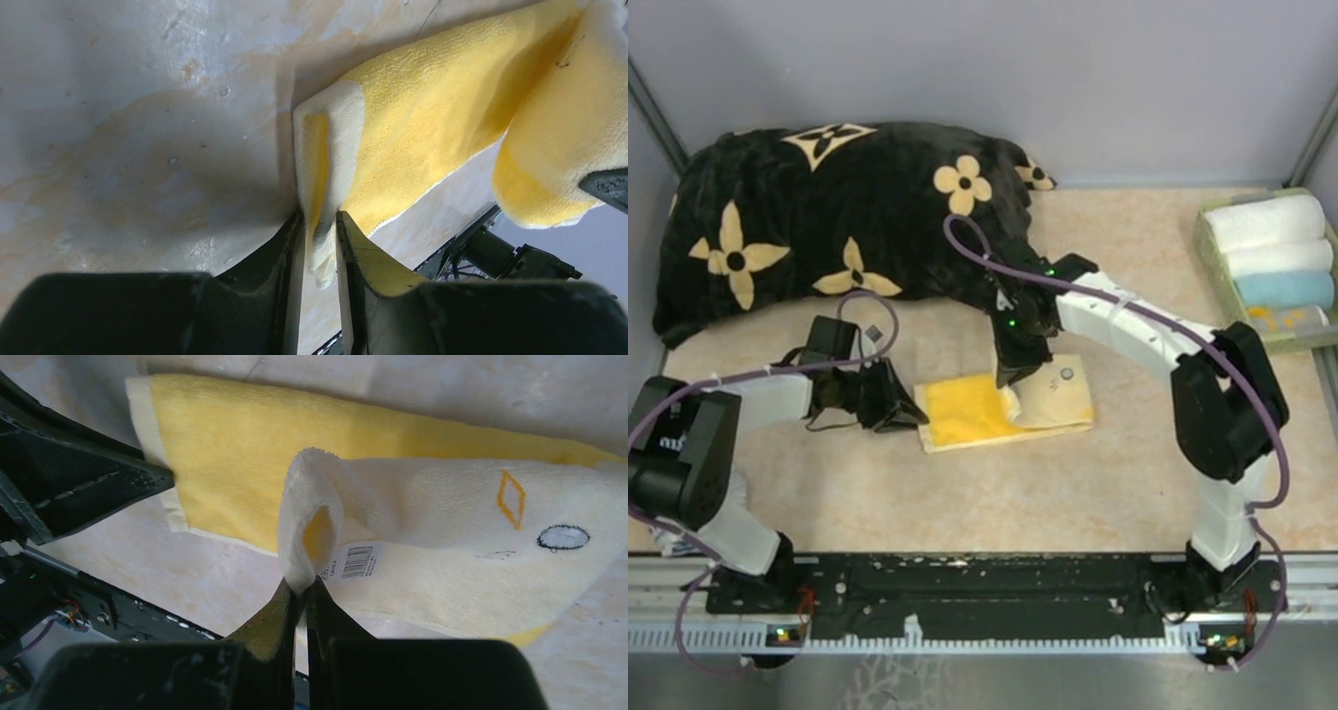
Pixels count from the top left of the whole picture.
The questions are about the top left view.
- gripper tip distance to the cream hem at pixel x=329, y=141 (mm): 50
